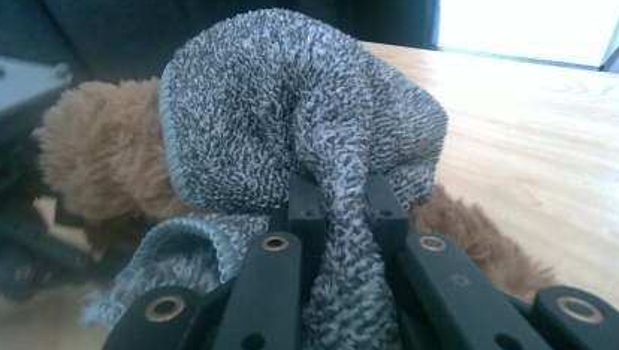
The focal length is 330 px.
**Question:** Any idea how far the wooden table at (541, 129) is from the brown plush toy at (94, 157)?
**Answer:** 33.1 cm

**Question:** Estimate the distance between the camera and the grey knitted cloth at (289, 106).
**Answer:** 9.9 cm

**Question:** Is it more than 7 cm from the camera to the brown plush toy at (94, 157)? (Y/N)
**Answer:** Y

